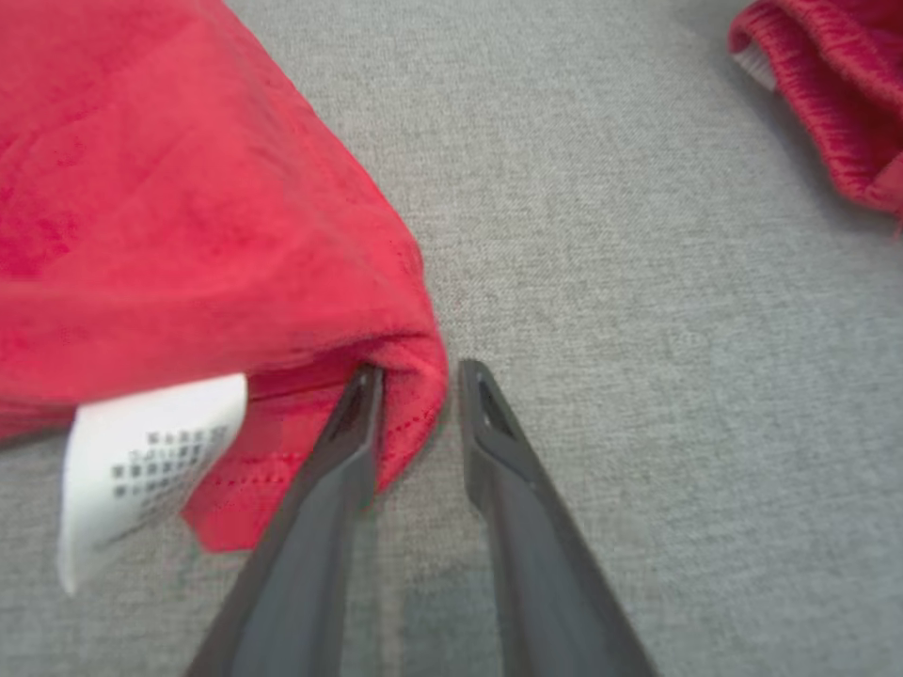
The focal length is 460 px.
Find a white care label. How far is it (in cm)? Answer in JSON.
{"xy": [150, 435], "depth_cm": 6.9}
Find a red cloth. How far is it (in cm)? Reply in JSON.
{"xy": [100, 227], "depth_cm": 9.8}
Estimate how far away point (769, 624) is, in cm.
8.7
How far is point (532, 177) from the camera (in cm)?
13.4
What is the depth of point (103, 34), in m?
0.10
